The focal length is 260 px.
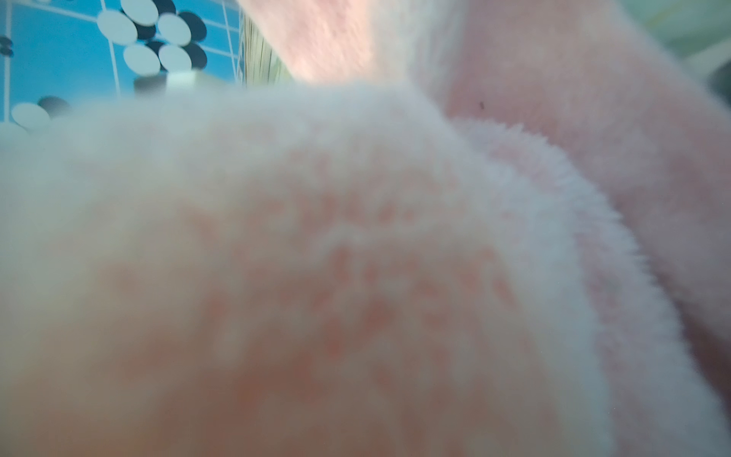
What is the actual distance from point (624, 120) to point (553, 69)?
2.0 centimetres

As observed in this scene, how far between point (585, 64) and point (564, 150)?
19 mm

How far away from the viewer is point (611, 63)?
61 mm

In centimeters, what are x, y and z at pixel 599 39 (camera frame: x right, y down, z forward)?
(5.3, -4.1, 6.1)

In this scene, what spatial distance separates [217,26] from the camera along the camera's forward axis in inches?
17.15

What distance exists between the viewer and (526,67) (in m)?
0.07

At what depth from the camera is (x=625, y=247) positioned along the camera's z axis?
6.3 centimetres

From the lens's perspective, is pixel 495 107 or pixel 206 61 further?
pixel 206 61

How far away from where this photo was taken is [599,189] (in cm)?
6.6

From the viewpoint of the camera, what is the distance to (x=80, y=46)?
0.37m

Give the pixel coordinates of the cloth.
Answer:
[356, 237]

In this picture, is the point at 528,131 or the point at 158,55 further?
the point at 158,55

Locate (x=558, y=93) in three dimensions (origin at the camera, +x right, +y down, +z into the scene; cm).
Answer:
(4.9, -3.3, 6.8)

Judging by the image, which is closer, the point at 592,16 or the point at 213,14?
the point at 592,16

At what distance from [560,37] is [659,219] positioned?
0.05 meters

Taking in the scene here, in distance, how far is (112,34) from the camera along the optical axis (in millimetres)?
383

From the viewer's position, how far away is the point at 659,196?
0.196 feet

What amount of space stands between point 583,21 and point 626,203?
43 millimetres
